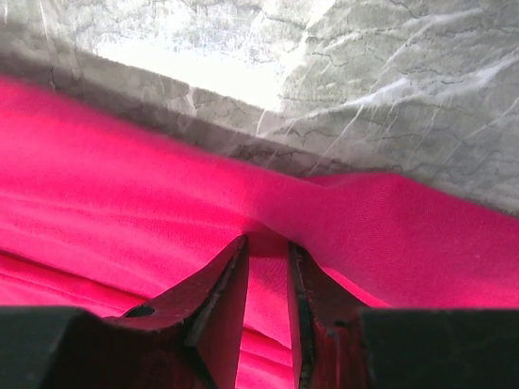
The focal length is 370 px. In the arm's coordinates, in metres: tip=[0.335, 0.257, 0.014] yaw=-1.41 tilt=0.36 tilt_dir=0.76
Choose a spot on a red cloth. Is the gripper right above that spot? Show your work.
Red cloth: pixel (96, 198)
Where the gripper would land: (267, 245)
Error right in the picture ~ -0.064 m
Error up in the picture ~ 0.022 m
Picture right, in the arm's axes = (cos(yaw), sin(yaw)) = (cos(-1.41), sin(-1.41)) = (0.160, -0.987)
Picture up, in the arm's axes = (-sin(yaw), cos(yaw)) = (0.987, 0.160)
Move = error right * picture right + error up * picture up = -0.064 * (0.160, -0.987) + 0.022 * (0.987, 0.160) = (0.011, 0.067) m
New position = tip + move = (0.335, 0.257) + (0.011, 0.067) = (0.346, 0.324) m
Distance to move = sqrt(0.011**2 + 0.067**2) = 0.068 m
Lined up (within 0.02 m)? 0.068 >= 0.02, so no
